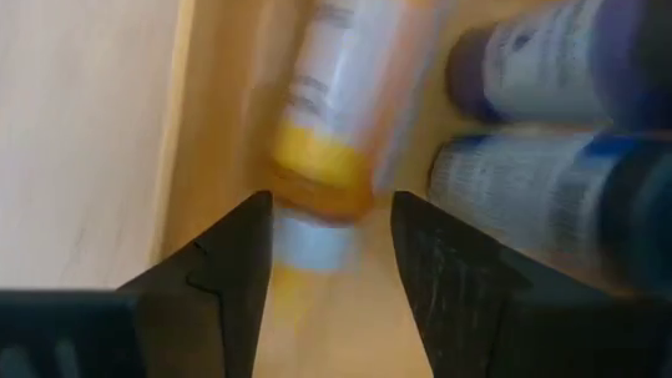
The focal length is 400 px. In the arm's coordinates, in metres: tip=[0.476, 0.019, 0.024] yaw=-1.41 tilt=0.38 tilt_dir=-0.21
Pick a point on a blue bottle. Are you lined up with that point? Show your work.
Blue bottle: at (531, 184)
Going straight down, the gripper lands at: (332, 220)
Offset right in the image: about 0.042 m
Offset up in the image: about 0.013 m
Image right, in the arm's axes = (cos(yaw), sin(yaw)) = (cos(-1.41), sin(-1.41)) = (0.160, -0.987)
Image up, in the arm's axes = (-sin(yaw), cos(yaw)) = (0.987, 0.160)
Move = offset right * image right + offset up * image up = 0.042 * (0.160, -0.987) + 0.013 * (0.987, 0.160) = (0.020, -0.039) m
Target = tip + move = (0.476, 0.019) + (0.020, -0.039) = (0.496, -0.020) m
Length of the move = sqrt(0.020^2 + (-0.039)^2) = 0.044 m
Lined up (within 0.02 m)? 0.044 >= 0.02, so no
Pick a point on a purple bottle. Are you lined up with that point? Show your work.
Purple bottle: at (570, 35)
Going straight down, the gripper lands at: (332, 220)
Offset right in the image: about 0.047 m
Offset up in the image: about 0.045 m
Image right, in the arm's axes = (cos(yaw), sin(yaw)) = (cos(-1.41), sin(-1.41)) = (0.160, -0.987)
Image up, in the arm's axes = (-sin(yaw), cos(yaw)) = (0.987, 0.160)
Move = offset right * image right + offset up * image up = 0.047 * (0.160, -0.987) + 0.045 * (0.987, 0.160) = (0.052, -0.039) m
Target = tip + move = (0.476, 0.019) + (0.052, -0.039) = (0.528, -0.020) m
Length of the move = sqrt(0.052^2 + (-0.039)^2) = 0.065 m
Lined up (within 0.02 m)? 0.065 >= 0.02, so no
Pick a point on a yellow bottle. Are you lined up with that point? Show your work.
Yellow bottle: at (363, 66)
Going straight down, the gripper lands at: (332, 220)
Offset right in the image: about 0.003 m
Offset up in the image: about 0.040 m
Image right, in the arm's axes = (cos(yaw), sin(yaw)) = (cos(-1.41), sin(-1.41)) = (0.160, -0.987)
Image up, in the arm's axes = (-sin(yaw), cos(yaw)) = (0.987, 0.160)
Move = offset right * image right + offset up * image up = 0.003 * (0.160, -0.987) + 0.040 * (0.987, 0.160) = (0.040, 0.003) m
Target = tip + move = (0.476, 0.019) + (0.040, 0.003) = (0.516, 0.022) m
Length of the move = sqrt(0.040^2 + 0.003^2) = 0.040 m
Lined up (within 0.02 m)? 0.040 >= 0.02, so no
